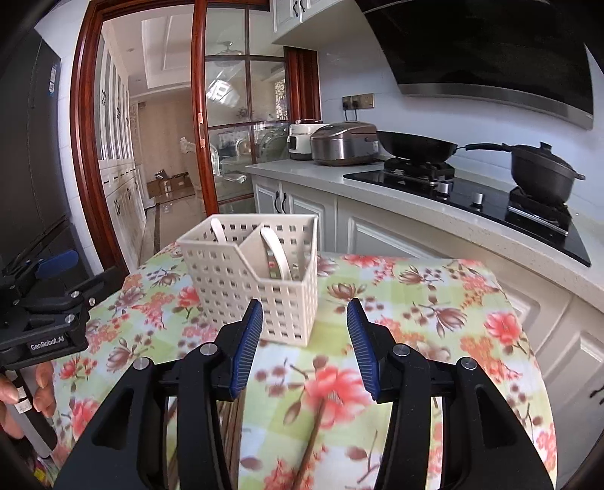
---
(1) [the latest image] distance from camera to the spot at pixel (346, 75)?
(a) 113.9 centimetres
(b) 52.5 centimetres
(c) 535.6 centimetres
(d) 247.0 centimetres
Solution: a
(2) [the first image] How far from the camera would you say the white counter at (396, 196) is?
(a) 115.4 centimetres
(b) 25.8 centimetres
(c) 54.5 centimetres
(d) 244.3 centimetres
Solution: c
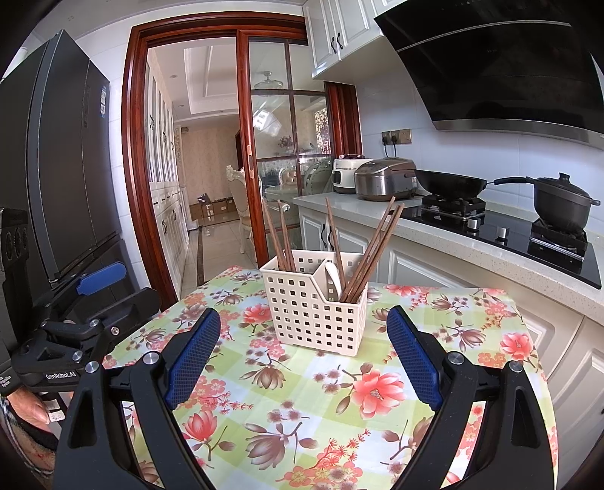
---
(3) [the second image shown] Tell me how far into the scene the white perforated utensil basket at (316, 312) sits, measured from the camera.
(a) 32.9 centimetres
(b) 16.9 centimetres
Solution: a
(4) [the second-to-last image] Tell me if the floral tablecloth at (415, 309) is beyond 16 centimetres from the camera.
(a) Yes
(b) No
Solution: a
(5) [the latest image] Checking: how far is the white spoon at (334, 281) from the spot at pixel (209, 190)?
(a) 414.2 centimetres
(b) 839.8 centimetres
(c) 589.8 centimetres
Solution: c
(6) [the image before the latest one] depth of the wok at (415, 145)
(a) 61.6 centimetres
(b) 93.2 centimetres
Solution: a
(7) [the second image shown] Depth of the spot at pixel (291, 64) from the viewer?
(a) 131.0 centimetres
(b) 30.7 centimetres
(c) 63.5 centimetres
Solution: a
